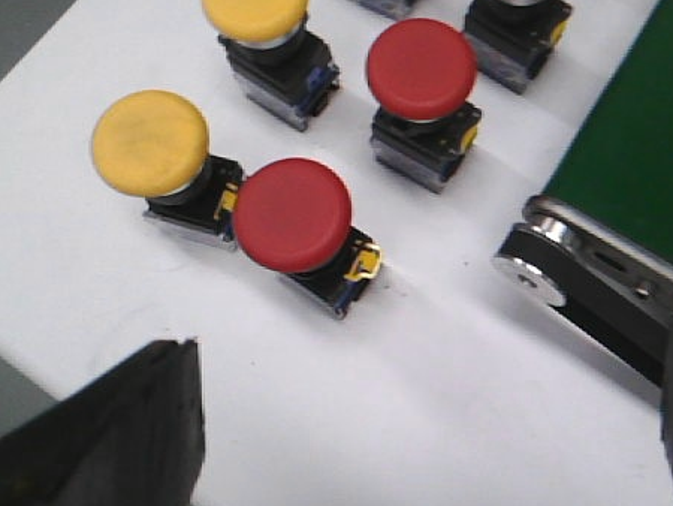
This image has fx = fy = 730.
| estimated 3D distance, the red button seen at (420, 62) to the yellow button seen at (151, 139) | 9 centimetres |
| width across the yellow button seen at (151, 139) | 4 centimetres |
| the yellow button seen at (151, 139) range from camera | 24 centimetres |
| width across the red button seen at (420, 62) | 4 centimetres |
